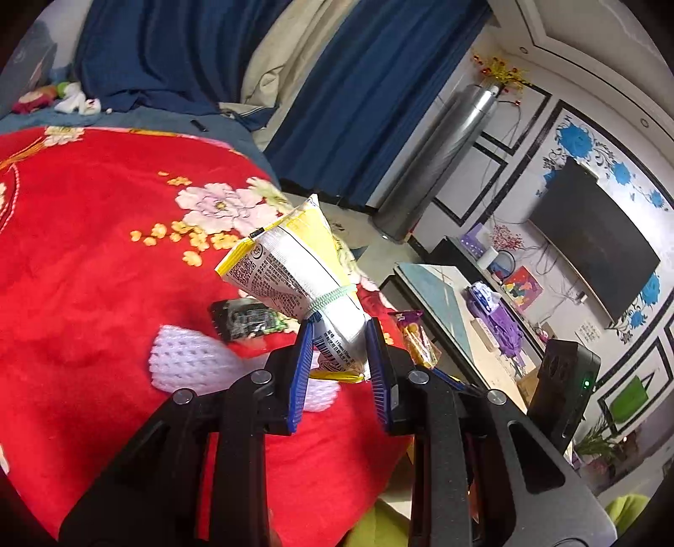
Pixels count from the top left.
| the cluttered low cabinet at 476,269 distance from the spot at 282,179 | 166cm |
| the cluttered low cabinet at 476,269 camera range | 177cm |
| the yellow snack bag at 295,269 → the spot at 522,165 length | 257cm |
| distance the spot at 396,220 to the spot at 322,242 | 240cm |
| the yellow snack bag at 295,269 depth value | 11cm |
| depth reading for the spot at 396,220 | 241cm |
| the spot at 511,270 camera distance | 188cm |
| camera range to the spot at 520,293 | 177cm |
